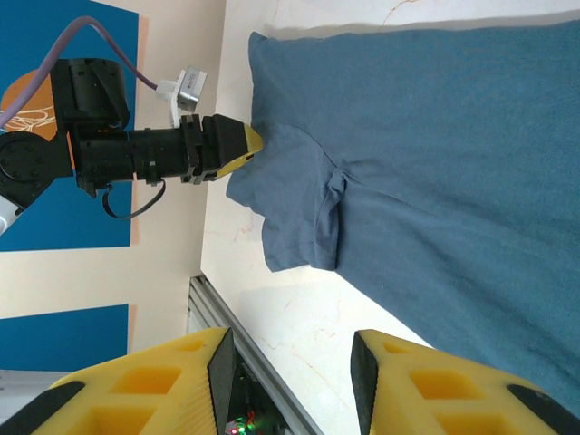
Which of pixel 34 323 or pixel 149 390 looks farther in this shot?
pixel 34 323

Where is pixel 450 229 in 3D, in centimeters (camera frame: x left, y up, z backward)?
(-11.1, -0.8, -24.2)

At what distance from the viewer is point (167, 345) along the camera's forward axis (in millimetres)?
79

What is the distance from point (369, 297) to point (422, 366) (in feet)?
0.811

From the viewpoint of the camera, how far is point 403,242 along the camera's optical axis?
0.911 ft

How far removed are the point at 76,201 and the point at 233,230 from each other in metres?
0.285

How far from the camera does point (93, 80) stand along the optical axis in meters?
0.335

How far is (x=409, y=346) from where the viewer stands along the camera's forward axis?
79 mm

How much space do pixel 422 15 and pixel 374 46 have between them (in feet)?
0.154

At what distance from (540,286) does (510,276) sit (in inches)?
0.63

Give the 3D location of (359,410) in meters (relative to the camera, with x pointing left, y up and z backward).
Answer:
(-0.017, -0.047, -0.087)

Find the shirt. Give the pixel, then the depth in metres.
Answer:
(436, 135), 0.252 metres

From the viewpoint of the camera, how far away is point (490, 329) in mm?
219

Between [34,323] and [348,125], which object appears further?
[34,323]

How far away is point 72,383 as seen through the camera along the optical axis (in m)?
0.063

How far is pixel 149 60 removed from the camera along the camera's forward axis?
618mm

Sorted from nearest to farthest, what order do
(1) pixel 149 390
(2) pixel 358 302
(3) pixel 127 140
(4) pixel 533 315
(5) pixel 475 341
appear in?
1. (1) pixel 149 390
2. (4) pixel 533 315
3. (5) pixel 475 341
4. (2) pixel 358 302
5. (3) pixel 127 140

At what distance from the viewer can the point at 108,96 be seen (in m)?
0.342
